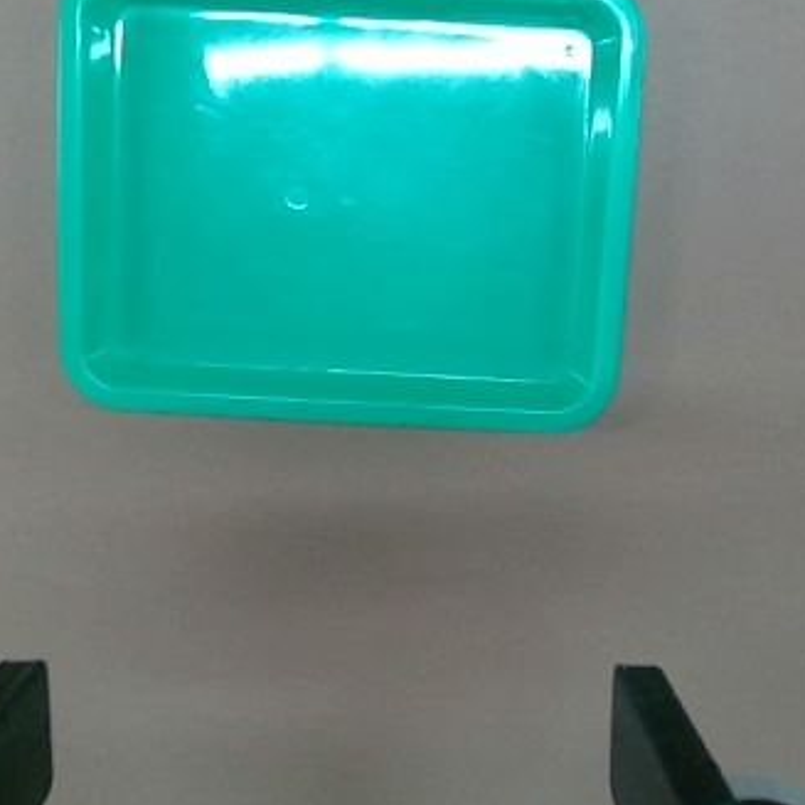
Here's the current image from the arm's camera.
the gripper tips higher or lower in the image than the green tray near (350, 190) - lower
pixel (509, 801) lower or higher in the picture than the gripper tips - lower
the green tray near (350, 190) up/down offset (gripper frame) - up by 107 millimeters
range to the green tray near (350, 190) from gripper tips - 438 millimeters
